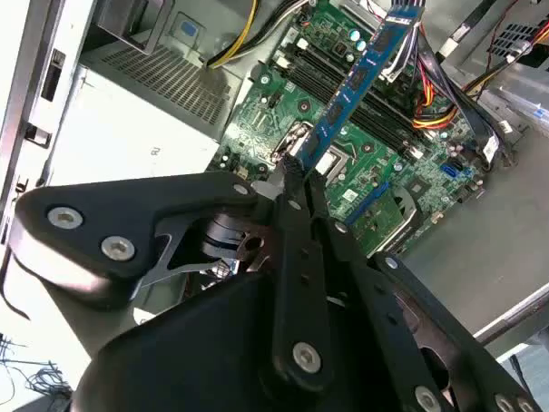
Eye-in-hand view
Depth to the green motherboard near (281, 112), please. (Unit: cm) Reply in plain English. From the viewpoint of this photo, the green motherboard near (281, 112) is 33.5 cm away.
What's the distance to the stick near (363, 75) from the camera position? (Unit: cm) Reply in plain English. The image puts the stick near (363, 75) at a depth of 15.5 cm.
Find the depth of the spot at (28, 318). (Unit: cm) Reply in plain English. From the viewpoint of this photo, the spot at (28, 318) is 7.5 cm away.
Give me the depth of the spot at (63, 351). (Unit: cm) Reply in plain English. The spot at (63, 351) has a depth from the camera of 6.7 cm.
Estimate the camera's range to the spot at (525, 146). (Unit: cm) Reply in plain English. The spot at (525, 146) appears at a camera distance of 34.0 cm.
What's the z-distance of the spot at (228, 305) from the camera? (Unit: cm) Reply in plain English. The spot at (228, 305) is at a depth of 7.5 cm.
